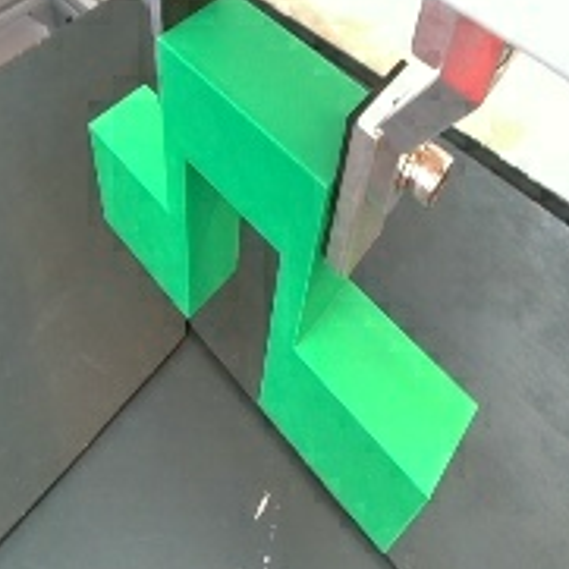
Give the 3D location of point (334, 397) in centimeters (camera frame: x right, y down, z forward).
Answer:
(1.6, 2.7, 16.4)

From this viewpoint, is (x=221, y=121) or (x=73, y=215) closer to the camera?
(x=221, y=121)

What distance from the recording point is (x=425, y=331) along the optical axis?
33.1cm

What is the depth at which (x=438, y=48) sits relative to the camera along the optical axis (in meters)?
0.097

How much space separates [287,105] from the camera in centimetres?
13.6

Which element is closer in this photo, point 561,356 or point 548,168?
point 561,356

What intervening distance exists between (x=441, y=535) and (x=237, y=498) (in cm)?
13.9

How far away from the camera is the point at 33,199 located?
326 mm

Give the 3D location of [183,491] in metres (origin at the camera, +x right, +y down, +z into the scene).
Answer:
(-0.075, 0.115, 0.363)

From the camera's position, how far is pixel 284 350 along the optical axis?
0.172 m

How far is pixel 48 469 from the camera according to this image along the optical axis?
34.3 cm

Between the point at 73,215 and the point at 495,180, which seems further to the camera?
the point at 73,215

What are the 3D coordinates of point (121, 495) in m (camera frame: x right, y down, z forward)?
(-0.121, 0.117, 0.356)

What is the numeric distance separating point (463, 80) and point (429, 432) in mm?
94

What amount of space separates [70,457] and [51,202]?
142 millimetres

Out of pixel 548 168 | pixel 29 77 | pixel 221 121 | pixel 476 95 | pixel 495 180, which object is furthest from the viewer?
pixel 548 168

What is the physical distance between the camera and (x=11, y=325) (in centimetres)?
32.2

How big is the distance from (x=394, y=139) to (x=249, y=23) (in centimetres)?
6.7

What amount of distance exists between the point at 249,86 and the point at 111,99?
256 millimetres

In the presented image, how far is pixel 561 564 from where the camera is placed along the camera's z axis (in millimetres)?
310

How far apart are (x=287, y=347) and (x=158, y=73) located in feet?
0.262

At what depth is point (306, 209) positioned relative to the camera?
0.131 m

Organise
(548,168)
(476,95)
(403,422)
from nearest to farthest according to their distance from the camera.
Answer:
1. (476,95)
2. (403,422)
3. (548,168)
